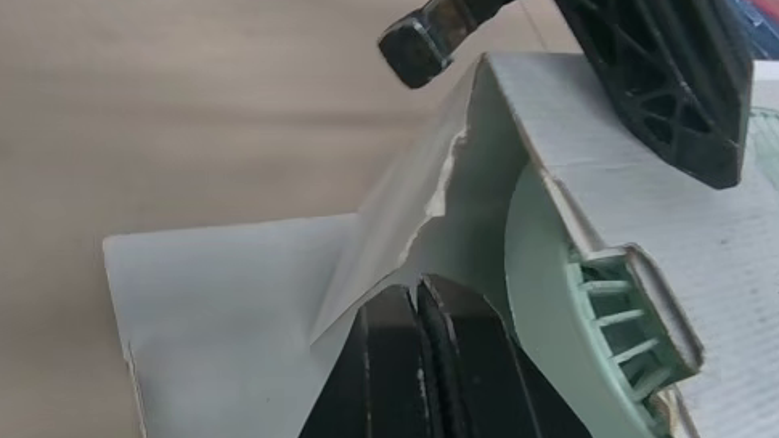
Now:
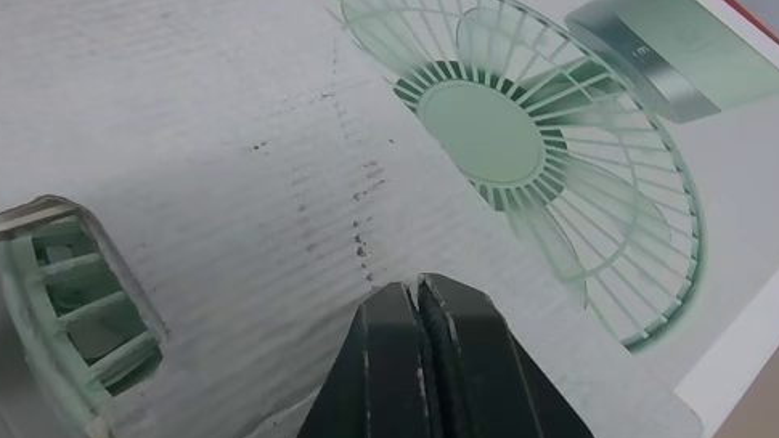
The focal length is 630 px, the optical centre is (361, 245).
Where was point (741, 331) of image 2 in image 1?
out of view
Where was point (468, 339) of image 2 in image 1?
on the gripper
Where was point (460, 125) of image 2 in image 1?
out of view
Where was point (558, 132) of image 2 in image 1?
out of view
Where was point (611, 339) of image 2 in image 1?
out of view
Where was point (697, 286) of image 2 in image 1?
out of view
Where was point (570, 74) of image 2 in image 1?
out of view
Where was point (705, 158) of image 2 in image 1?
out of view
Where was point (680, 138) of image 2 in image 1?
out of view
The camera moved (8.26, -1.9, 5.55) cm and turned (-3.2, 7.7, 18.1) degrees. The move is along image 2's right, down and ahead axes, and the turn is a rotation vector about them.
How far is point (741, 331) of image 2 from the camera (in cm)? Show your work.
Same point in image 1: out of view, so can't triangulate
Depth ≈ 12.6 cm
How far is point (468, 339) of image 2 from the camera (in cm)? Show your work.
Same point in image 1: it moves with the camera, so can't triangulate
Depth ≈ 7.7 cm
